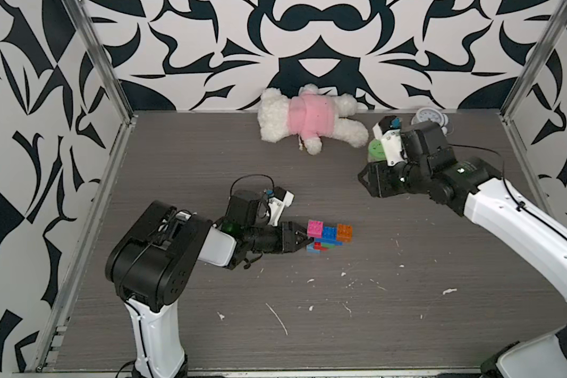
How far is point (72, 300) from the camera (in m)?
0.89
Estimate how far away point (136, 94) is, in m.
1.22
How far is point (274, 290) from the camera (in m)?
0.89
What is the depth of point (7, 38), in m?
0.77
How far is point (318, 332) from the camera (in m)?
0.84
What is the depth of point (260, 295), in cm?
89.8
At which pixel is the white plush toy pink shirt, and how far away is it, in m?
(311, 115), 1.098 m
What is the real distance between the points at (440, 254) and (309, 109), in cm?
49.4
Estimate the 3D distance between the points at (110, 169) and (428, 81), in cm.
96.5
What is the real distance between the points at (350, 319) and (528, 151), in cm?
75.9
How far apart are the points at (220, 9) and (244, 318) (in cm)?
73.6
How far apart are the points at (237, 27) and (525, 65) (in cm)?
81.2
